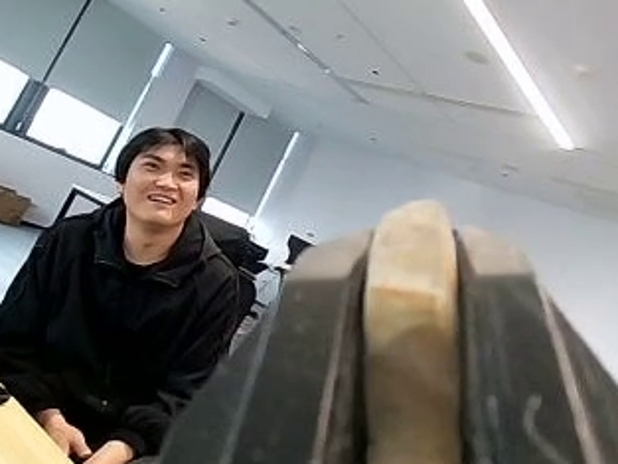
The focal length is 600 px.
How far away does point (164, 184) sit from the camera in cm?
120.9

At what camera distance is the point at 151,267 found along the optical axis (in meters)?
1.244

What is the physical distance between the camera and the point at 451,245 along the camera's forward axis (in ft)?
0.272

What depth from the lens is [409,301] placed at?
2.92 inches

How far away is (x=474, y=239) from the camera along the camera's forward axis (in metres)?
0.082

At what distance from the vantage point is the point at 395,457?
0.077 meters

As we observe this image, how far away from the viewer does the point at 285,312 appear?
0.075 m

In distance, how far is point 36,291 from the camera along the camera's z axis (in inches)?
49.96

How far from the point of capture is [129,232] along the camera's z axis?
1242 mm
